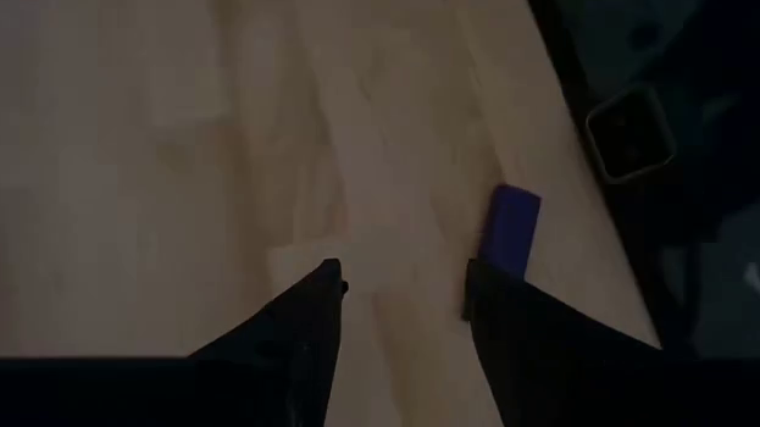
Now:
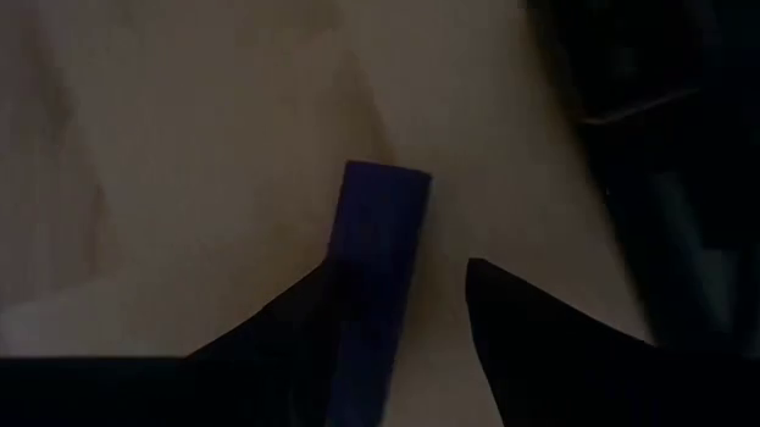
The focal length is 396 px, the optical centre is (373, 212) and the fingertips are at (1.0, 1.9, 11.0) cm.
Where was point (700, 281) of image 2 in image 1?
[667, 271]
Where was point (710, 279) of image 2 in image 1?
[672, 270]
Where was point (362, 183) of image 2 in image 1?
[507, 199]
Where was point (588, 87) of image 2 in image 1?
[609, 160]
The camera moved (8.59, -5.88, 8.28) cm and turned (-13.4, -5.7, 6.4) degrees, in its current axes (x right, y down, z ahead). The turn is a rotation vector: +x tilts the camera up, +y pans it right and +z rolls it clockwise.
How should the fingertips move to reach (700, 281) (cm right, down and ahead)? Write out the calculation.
In image 1: (667, 271)
Lens distortion: small
Corrected for the turn = (667, 271) rotated by (13.4, 5.7, -6.4) degrees = (734, 141)
Shift in y = 141 - 281 = -140 px
Pixels from centre = 141 - 212 = -71 px
Depth = (focal length · move down - pixels from centre · move ahead) / shift = (396 · (-5.88) - (-71) · 8.28) / (-140) = (-2328.48 - (-587.88)) / (-140) = -1740.6 / (-140) = 12.4 cm
Right of the camera ≈ 10.4 cm
Down from the camera ≈ 2.2 cm
From the fingertips = (right, down, depth) - fingertips = (10.4, 2.2, 12.4) - (1.0, 1.9, 11.0) = (9.4, 0.3, 1.4) cm
If I closed now, would that point be between the fingertips? no
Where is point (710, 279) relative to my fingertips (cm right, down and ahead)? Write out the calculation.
In image 1: (672, 270)
Lens distortion: small
Corrected for the turn = (672, 270) rotated by (13.4, 5.7, -6.4) degrees = (740, 139)
Shift in y = 139 - 279 = -140 px
Pixels from centre = 139 - 212 = -73 px
Depth = (focal length · move down - pixels from centre · move ahead) / shift = (396 · (-5.88) - (-73) · 8.28) / (-140) = (-2328.48 - (-604.44)) / (-140) = -1724.04 / (-140) = 12.3 cm
Right of the camera ≈ 10.6 cm
Down from the camera ≈ 2.2 cm
From the fingertips = (right, down, depth) - fingertips = (10.6, 2.2, 12.3) - (1.0, 1.9, 11.0) = (9.6, 0.3, 1.3) cm
If I closed now, would that point be between the fingertips? no
